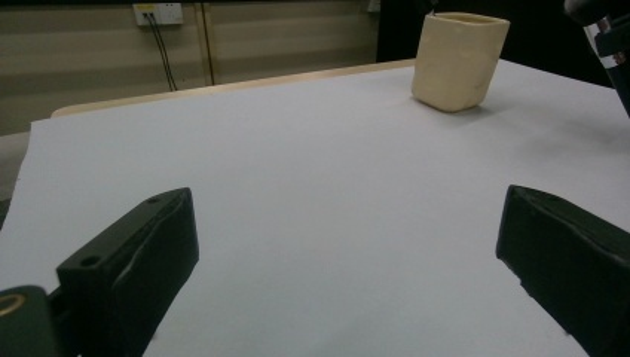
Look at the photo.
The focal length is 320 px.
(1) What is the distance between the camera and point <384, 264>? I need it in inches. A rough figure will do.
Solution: 8
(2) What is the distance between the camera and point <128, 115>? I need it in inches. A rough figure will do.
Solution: 15
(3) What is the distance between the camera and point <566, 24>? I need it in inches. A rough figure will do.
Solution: 33
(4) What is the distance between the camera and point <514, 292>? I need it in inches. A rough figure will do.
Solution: 8
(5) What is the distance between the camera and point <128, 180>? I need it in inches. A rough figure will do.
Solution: 11
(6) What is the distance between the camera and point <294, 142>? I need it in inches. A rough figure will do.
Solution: 14
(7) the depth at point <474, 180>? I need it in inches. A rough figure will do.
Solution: 12
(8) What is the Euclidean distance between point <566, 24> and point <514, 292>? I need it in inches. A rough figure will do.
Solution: 38
